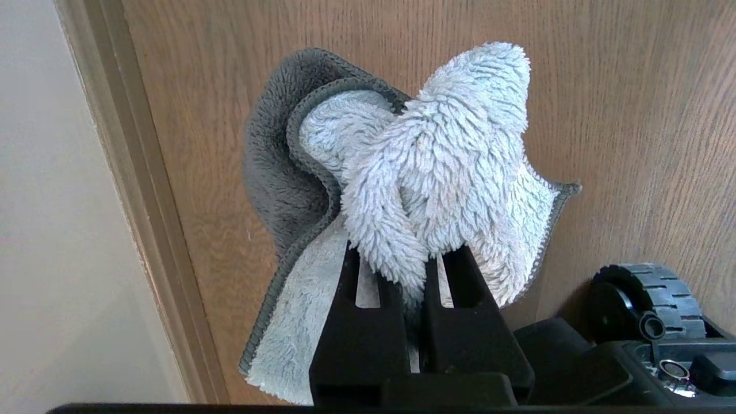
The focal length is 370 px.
> In the actual world, the spot at pixel [635, 186] is how far from the spot at pixel [62, 35]?
[A] 144 centimetres [B] 65 centimetres [C] 44 centimetres [D] 97 centimetres
[B]
> When you look at this picture and think about how far things are from the camera, which would you say is nearer, the spot at pixel [376, 34] or the spot at pixel [635, 186]?
[A] the spot at pixel [376, 34] [B] the spot at pixel [635, 186]
[A]
> How far away does the spot at pixel [40, 294] sit from the point where this was shot?
[A] 72 centimetres [B] 47 centimetres [C] 31 centimetres [D] 20 centimetres
[C]
